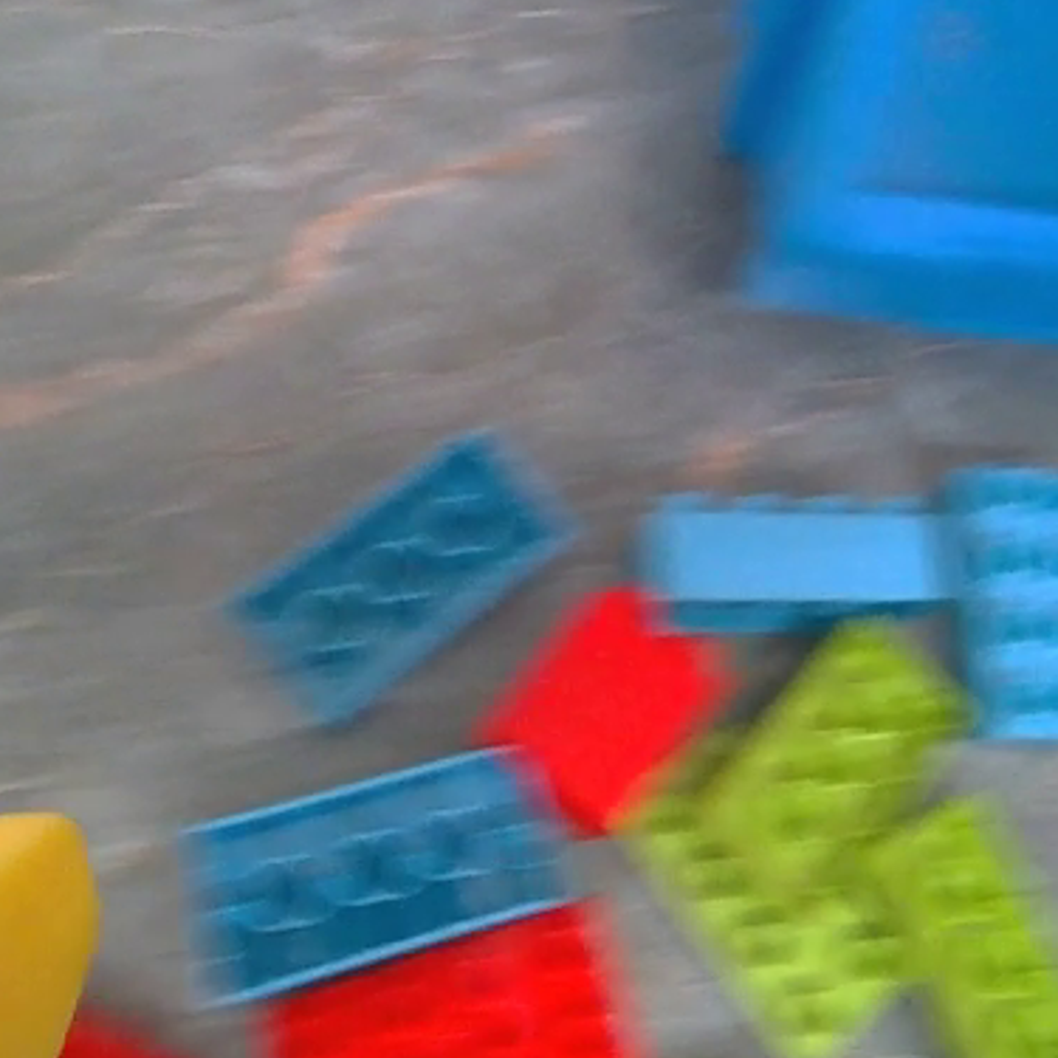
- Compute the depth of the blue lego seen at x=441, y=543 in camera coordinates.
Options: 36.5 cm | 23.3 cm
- 23.3 cm
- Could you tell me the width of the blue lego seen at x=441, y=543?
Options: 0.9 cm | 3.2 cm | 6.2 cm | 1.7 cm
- 3.2 cm
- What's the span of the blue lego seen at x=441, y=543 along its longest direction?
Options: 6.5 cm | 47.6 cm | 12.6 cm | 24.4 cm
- 6.5 cm
